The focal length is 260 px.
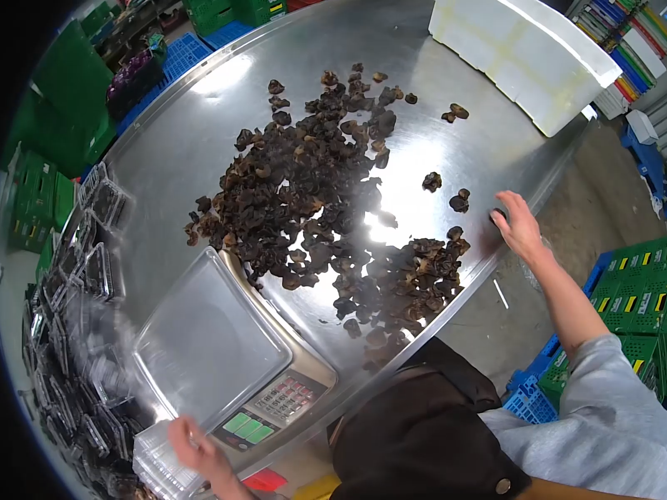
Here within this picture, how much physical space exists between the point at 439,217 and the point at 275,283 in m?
0.373

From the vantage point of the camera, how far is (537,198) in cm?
48.7

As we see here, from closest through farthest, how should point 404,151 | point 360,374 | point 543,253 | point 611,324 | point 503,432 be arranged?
1. point 503,432
2. point 543,253
3. point 360,374
4. point 404,151
5. point 611,324

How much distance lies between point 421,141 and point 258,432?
0.765 m

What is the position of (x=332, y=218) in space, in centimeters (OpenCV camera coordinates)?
(-0.2, -6.2, 51.0)

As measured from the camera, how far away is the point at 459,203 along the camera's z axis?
515 mm

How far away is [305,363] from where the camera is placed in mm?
417

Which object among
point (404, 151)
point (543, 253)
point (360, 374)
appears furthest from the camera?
point (404, 151)

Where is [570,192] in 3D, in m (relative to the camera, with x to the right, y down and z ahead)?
(2.168, -0.569, 1.585)

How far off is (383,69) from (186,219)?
2.205ft

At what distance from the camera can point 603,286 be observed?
1.124 m

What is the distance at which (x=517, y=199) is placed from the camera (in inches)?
15.70

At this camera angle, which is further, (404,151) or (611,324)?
(611,324)

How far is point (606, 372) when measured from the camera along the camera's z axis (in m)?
0.120

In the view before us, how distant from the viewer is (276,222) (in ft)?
1.684

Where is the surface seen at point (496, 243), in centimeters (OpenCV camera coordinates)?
(37.9, -1.7, 51.5)

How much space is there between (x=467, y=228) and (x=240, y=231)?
0.493m

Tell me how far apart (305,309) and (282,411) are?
21.7 cm

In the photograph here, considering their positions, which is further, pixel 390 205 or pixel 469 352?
pixel 469 352

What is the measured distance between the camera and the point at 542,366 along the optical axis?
1.128 metres

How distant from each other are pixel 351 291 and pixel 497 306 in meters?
1.279

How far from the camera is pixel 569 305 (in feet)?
0.878
